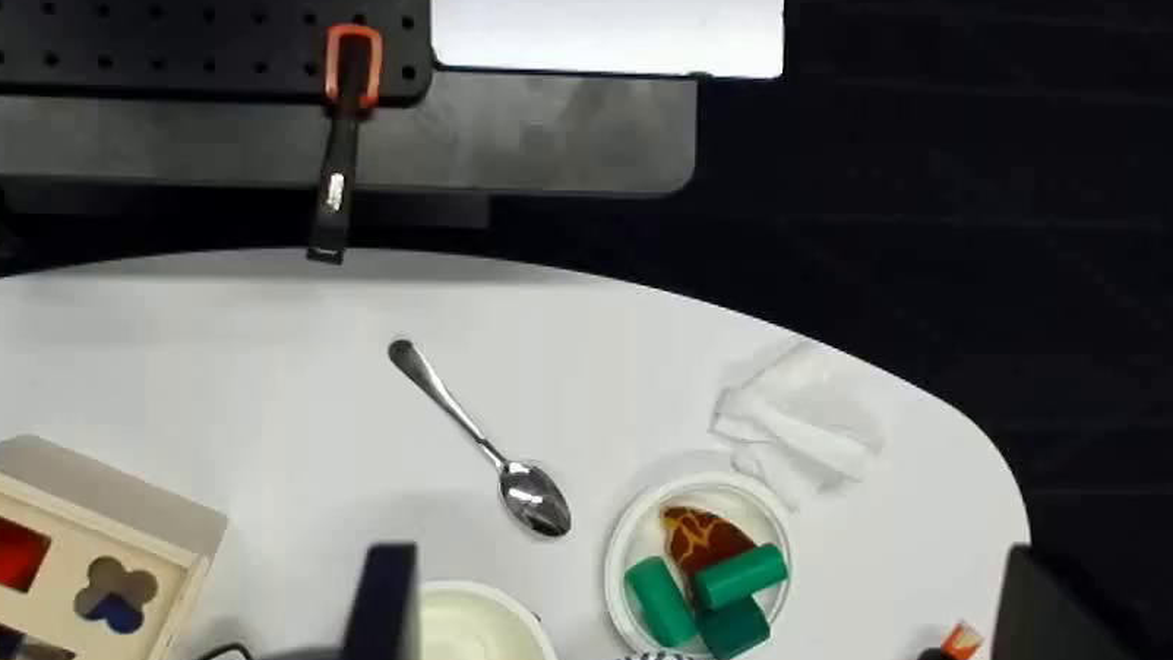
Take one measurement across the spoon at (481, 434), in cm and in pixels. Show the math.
Real span ≈ 17.5 cm
Opposite edges: (411, 343), (561, 536)
Apparent span = sqrt((561 - 411)^2 + (536 - 343)^2) = 244 px
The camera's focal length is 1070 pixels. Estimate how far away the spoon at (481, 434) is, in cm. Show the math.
Distance = focal length * real span / apparent span = 1070 * 17.5 / 244 = 76.7 cm
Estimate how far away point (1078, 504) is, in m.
1.779
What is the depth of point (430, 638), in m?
0.758
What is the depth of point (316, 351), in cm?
72.8
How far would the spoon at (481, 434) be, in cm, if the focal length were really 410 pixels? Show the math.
Distance = focal length * real span / apparent span = 410 * 17.5 / 244 = 29.4 cm
